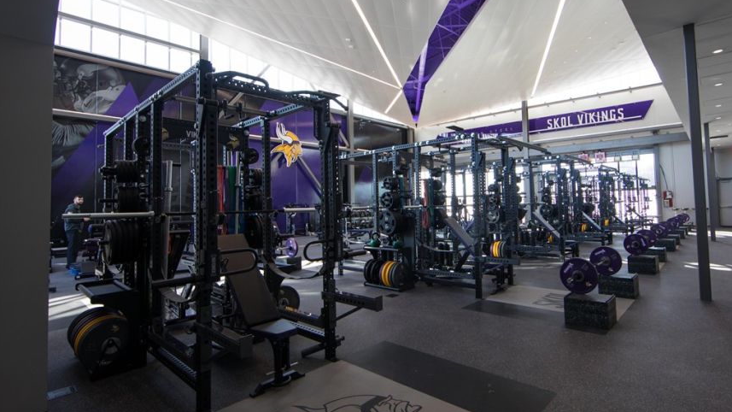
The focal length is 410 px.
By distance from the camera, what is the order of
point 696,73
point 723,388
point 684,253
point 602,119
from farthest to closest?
1. point 602,119
2. point 684,253
3. point 696,73
4. point 723,388

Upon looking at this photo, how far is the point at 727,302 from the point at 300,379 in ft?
15.2

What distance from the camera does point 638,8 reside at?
3.85 meters

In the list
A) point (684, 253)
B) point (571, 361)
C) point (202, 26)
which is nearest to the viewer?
point (571, 361)

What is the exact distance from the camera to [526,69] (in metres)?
11.7

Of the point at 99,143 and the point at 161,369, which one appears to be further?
the point at 99,143

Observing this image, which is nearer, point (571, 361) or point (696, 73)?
point (571, 361)

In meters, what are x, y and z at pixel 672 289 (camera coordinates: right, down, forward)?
(3.94, 1.06, 4.90)

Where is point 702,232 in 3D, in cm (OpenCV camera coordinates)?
(372, 29, 416)

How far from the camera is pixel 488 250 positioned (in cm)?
705

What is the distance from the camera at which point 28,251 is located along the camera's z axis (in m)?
2.50

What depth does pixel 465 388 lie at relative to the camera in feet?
8.62

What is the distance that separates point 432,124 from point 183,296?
56.5 feet

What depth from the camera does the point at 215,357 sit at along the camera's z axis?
336cm

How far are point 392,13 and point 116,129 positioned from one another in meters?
5.72

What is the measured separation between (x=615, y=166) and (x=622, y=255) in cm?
858

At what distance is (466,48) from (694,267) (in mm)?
7050

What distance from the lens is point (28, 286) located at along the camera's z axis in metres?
2.51

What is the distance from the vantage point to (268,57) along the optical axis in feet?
39.9

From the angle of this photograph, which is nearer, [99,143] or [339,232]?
[339,232]

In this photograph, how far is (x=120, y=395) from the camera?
9.48ft

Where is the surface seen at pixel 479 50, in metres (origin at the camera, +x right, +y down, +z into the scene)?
(3.02, -4.09, 10.26)

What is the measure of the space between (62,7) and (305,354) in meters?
12.0
